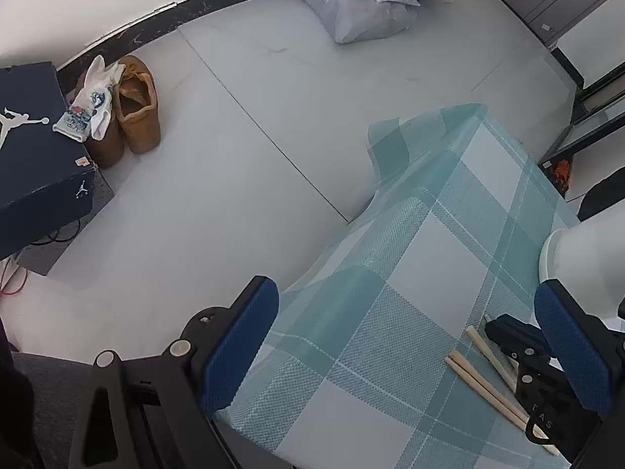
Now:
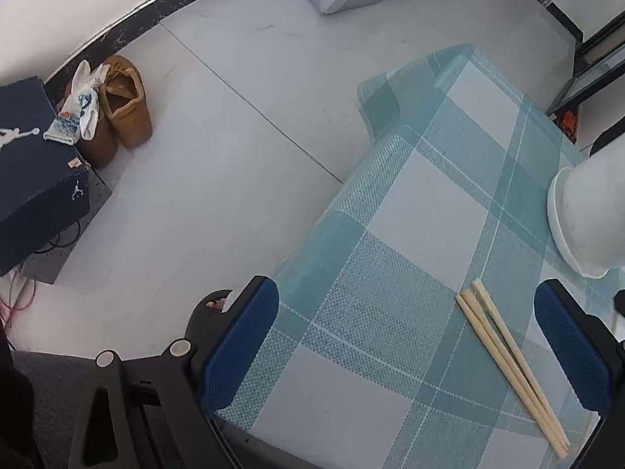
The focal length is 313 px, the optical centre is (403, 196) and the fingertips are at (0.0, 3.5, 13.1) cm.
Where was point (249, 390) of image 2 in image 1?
[277, 416]
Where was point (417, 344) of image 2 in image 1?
[420, 381]
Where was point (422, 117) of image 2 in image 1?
[437, 179]
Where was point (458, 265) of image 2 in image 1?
[459, 316]
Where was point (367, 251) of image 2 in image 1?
[386, 302]
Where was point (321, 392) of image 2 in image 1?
[339, 420]
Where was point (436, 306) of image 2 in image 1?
[439, 350]
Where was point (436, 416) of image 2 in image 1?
[432, 443]
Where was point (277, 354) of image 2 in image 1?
[304, 387]
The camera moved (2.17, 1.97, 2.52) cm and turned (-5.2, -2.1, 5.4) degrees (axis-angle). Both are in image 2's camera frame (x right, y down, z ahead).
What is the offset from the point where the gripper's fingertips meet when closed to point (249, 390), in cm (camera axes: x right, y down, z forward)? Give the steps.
In image 1: (277, 416)
Lens distortion: too large to triangulate
Depth by eye ≈ 11.5 cm
Right of the camera ≈ -7.4 cm
Down from the camera ≈ 9.3 cm
Offset = (right, down, depth) - fingertips = (-7.4, 9.3, 11.5) - (0.0, 3.5, 13.1) = (-7.4, 5.8, -1.6) cm
Between the fingers? no
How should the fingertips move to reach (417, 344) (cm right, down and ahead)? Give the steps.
In image 1: (420, 381)
Lens distortion: too large to triangulate
Depth by eye ≈ 16.7 cm
Right of the camera ≈ 0.8 cm
Down from the camera ≈ 8.5 cm
Offset = (right, down, depth) - fingertips = (0.8, 8.5, 16.7) - (0.0, 3.5, 13.1) = (0.8, 5.0, 3.6) cm
Between the fingers? no
